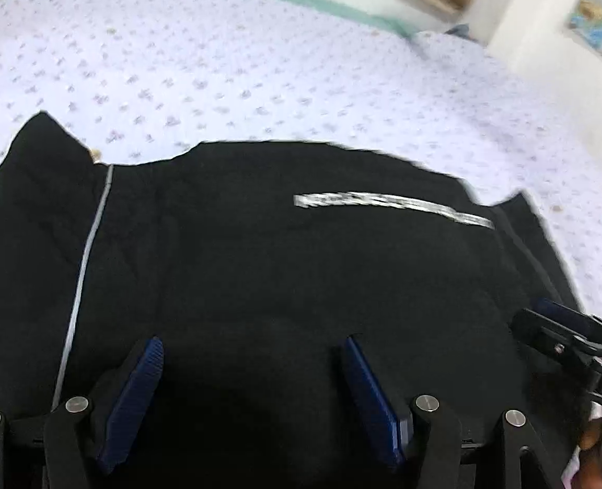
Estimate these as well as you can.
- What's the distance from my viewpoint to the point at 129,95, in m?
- 0.292 m.
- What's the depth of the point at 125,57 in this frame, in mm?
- 332 mm.
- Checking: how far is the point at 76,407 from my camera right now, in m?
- 0.060 m.
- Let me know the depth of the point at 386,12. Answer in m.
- 0.835 m.
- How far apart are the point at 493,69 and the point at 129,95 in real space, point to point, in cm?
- 91.0 cm.
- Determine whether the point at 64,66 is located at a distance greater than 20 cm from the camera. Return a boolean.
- True
